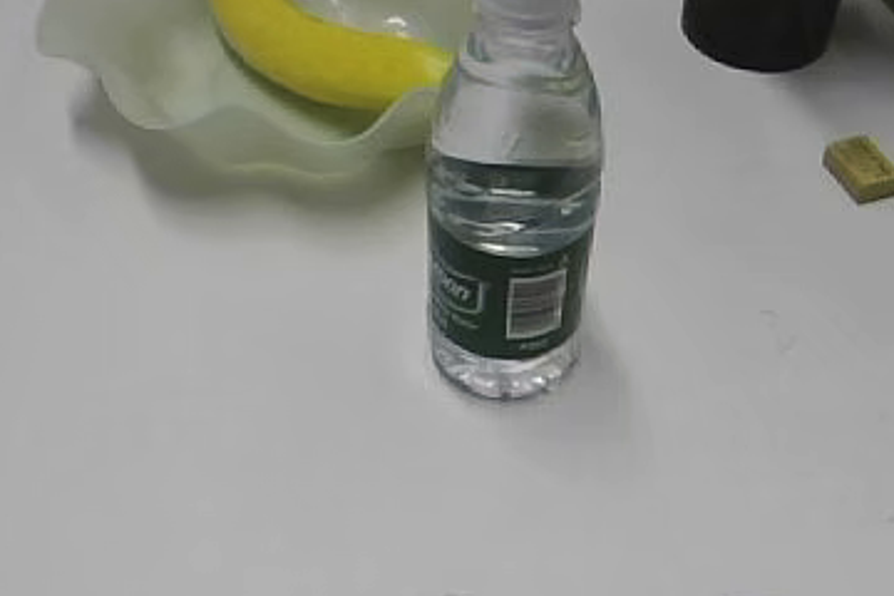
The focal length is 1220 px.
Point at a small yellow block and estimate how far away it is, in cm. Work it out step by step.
Location: (855, 162)
Edges: (838, 141), (888, 196)
Span in pixels = √((888 - 838)² + (196 - 141)²) = 74 px
Physical span ≈ 3.5 cm
Depth = focal length × physical span / span in pixels = 1220 × 3.5 / 74 = 57.7 cm
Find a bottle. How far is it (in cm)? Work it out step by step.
Location: (515, 147)
Edges: (428, 165), (599, 165)
Span in pixels = 599 - 428 = 171 px
Physical span ≈ 5.5 cm
Depth = focal length × physical span / span in pixels = 1220 × 5.5 / 171 = 39.2 cm
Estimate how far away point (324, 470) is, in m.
0.432
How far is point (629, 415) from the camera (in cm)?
45.9
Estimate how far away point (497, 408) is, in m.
0.456
